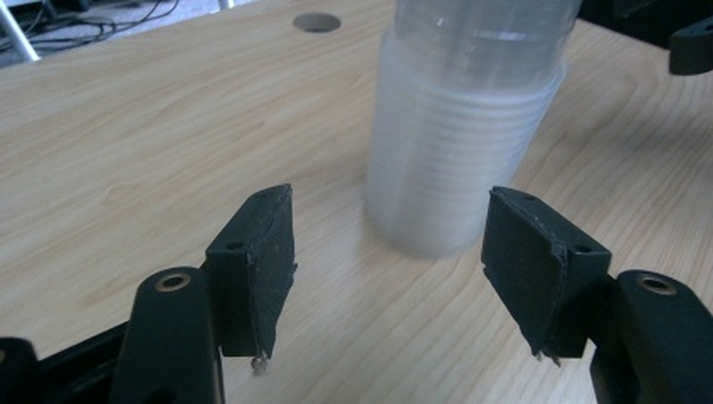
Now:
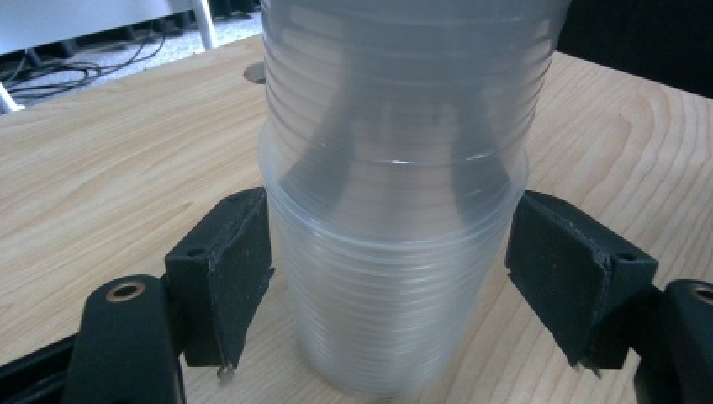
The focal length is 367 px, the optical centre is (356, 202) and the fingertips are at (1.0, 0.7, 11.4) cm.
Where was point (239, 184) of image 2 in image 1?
[305, 109]
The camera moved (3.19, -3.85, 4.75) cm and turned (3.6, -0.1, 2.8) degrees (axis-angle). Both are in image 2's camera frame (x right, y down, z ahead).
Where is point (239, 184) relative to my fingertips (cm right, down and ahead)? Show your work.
Same point in image 1: (305, 109)
Lens distortion: small
With the camera's turn undone = (305, 109) rotated by (-3.6, 0.1, -2.8) degrees = (302, 136)
Parallax in x = 302 - 239 = 63 px
Pixels from centre = 302 - 356 = -54 px
Depth = (focal length × move right - pixels from centre × move ahead) / parallax = (367 × 3.19 - (-54) × 4.75) / 63 = (1170.73 - (-256.5)) / 63 = 1427.23 / 63 = 22.7 cm
Right of the camera = (x - centre x) × depth / focal length = (239 - 356) × 22.7 / 367 = -7.2 cm
Down from the camera = (y - centre y) × depth / focal length = (184 - 202) × 22.7 / 367 = -1.1 cm
Offset = (right, down, depth) - fingertips = (-7.2, -1.1, 22.7) - (1.0, 0.7, 11.4) = (-8.2, -1.8, 11.3) cm
Would the fingertips close on that exact spot? no
